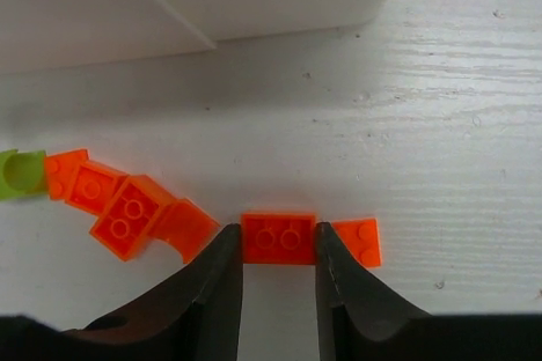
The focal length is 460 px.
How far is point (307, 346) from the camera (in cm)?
15.7
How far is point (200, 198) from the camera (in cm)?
15.9
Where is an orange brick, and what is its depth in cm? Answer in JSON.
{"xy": [140, 200], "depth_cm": 14.8}
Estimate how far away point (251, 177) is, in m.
0.157
